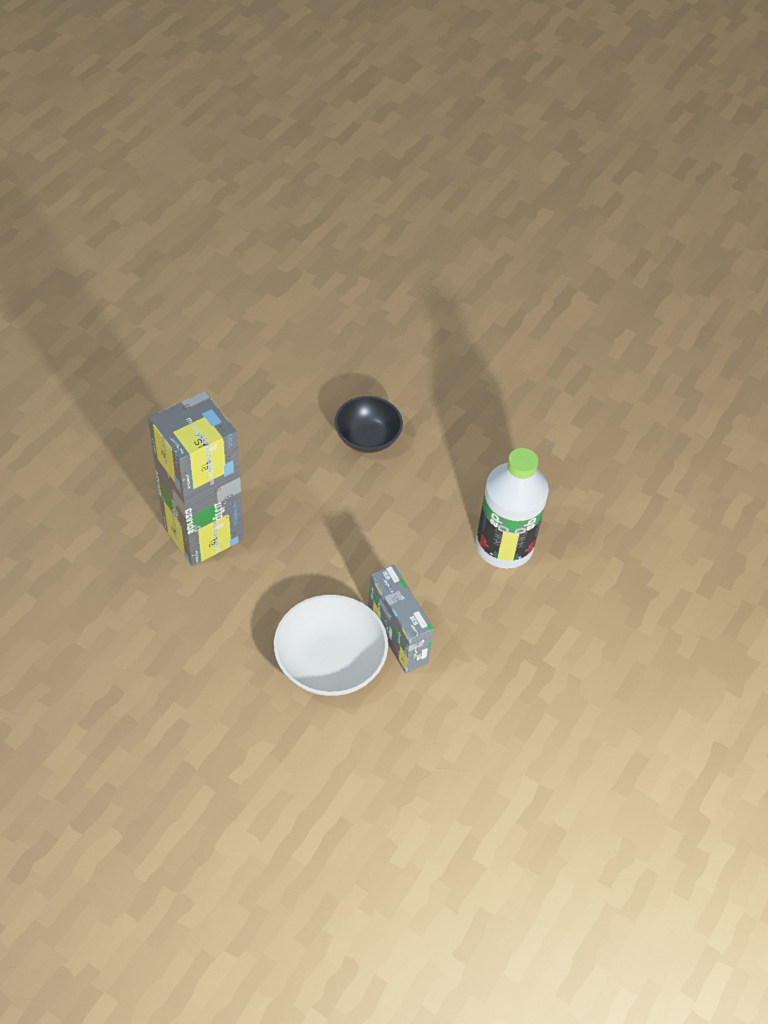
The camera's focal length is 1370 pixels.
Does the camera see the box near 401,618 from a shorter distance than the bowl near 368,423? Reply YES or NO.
YES
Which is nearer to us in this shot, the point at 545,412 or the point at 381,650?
the point at 381,650
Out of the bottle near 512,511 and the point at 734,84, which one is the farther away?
the point at 734,84
